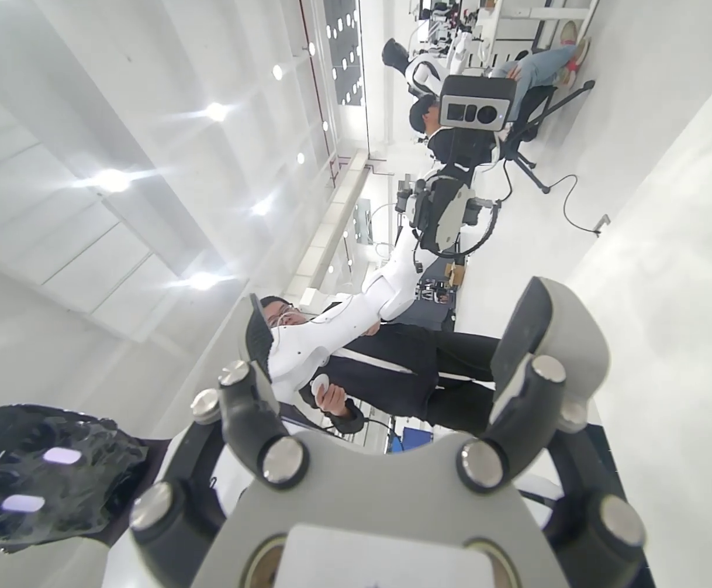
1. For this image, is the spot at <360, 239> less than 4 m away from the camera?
Nope
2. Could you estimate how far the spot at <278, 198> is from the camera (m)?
4.79
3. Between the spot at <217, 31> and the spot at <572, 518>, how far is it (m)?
5.18
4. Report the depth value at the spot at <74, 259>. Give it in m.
3.05
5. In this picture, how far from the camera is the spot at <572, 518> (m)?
0.06
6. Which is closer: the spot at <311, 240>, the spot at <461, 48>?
spot at <461, 48>
